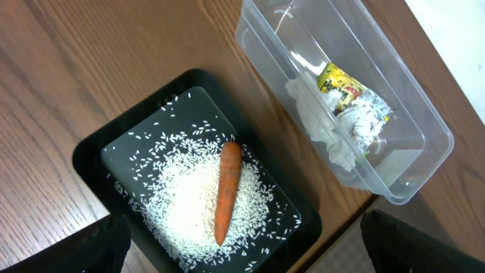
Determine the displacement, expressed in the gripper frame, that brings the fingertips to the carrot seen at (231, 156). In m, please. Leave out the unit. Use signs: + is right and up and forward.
-0.016, -0.087, 0.199

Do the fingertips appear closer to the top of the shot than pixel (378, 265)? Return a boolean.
True

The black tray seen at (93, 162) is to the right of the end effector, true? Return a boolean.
False

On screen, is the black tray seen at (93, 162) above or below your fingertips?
Above

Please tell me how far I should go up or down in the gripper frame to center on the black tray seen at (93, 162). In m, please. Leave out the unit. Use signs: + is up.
-0.086

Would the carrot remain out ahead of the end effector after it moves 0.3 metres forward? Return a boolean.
False

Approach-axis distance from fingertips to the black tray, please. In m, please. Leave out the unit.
0.181

